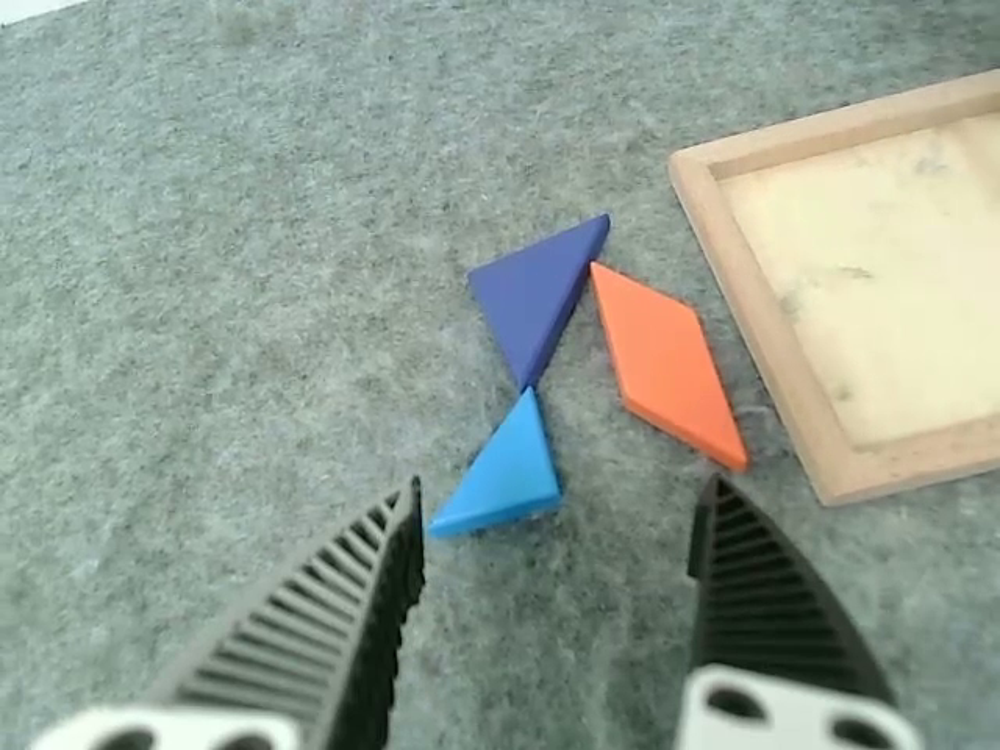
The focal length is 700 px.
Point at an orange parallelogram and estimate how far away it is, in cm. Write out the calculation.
Pixel: (667, 361)
Edge pixels: (617, 385), (710, 351)
Size in pixels = sqrt((710 - 617)^2 + (385 - 351)^2) = 99 px
True size ≈ 2.7 cm
Depth = focal length * true size / size in pixels = 700 * 2.7 / 99 = 19.1 cm
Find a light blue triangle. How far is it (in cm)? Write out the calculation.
Pixel: (505, 467)
Edge pixels: (476, 458), (546, 510)
Size in pixels = sqrt((546 - 476)^2 + (510 - 458)^2) = 87 px
True size ≈ 2.3 cm
Depth = focal length * true size / size in pixels = 700 * 2.3 / 87 = 18.5 cm
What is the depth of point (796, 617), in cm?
9.2
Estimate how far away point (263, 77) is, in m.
0.298
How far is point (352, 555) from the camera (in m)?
0.104
